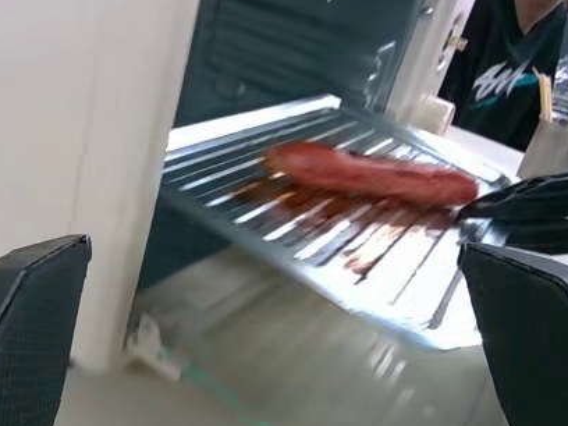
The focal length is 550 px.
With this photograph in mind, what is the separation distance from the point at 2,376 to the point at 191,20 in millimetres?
109

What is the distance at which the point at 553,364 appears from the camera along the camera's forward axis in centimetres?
7.7

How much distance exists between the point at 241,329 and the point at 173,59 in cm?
17.2

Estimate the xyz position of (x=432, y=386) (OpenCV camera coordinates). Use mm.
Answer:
(76, 90, 288)

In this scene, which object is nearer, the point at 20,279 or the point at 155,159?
the point at 20,279

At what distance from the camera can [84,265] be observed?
3.90 inches

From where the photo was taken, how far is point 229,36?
1.454 feet

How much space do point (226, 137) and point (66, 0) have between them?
0.163 metres

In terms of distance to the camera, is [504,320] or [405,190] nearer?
[504,320]

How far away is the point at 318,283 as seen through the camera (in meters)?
0.195

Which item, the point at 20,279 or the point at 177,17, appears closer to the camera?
the point at 20,279

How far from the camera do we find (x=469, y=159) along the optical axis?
0.386m

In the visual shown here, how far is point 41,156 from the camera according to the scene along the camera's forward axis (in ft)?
0.580

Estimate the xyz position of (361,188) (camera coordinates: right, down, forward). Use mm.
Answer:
(40, -13, 291)

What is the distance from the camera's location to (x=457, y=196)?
30.0cm

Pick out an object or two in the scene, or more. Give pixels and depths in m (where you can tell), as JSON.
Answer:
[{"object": "person", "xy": [517, 27]}, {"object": "tray", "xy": [252, 185], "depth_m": 0.270}]

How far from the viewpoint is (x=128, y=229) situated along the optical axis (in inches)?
6.67

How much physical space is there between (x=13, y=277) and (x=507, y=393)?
0.252 ft
